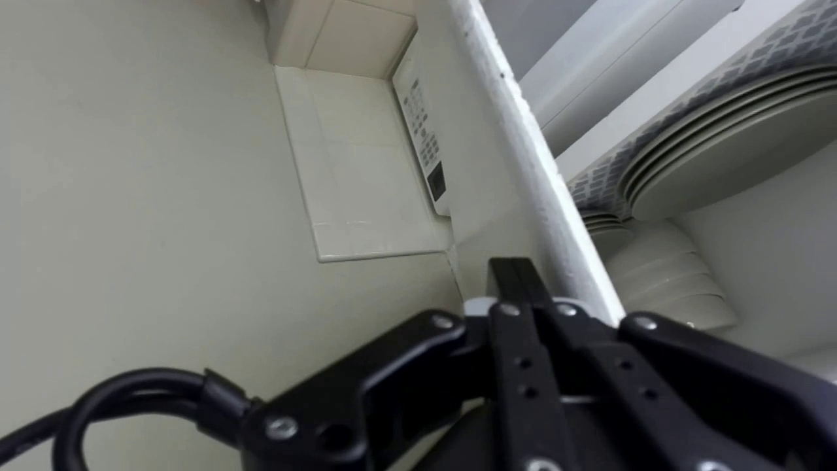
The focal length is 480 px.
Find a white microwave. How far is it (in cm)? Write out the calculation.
Pixel: (421, 128)
Opposite edges: (404, 54), (434, 210)
Apparent size = sqrt((434 - 404)**2 + (210 - 54)**2) = 159 px
True size ~ 28.2 cm
Depth = focal length * true size / apparent size = 480 * 28.2 / 159 = 85.1 cm
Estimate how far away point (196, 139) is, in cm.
66.2
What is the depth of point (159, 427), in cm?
49.7
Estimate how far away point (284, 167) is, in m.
0.72
